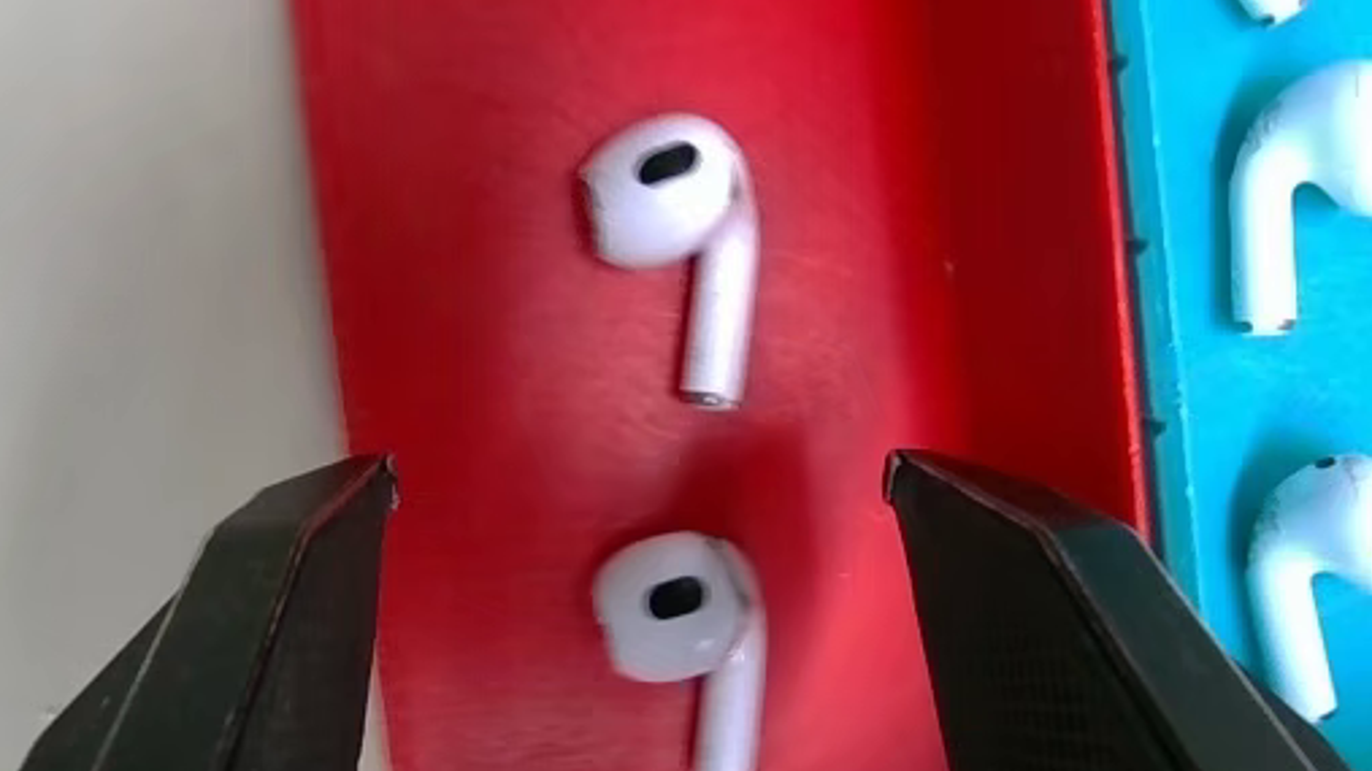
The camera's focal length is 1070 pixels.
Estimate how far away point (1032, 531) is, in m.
0.074
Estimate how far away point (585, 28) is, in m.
0.127
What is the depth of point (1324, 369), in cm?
13.0
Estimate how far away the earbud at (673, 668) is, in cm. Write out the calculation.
True span ≈ 1.8 cm
Edges: (615, 668), (764, 668)
Span in pixels = 764 - 615 = 149 px
Depth = focal length × true span / span in pixels = 1070 × 1.8 / 149 = 12.9 cm
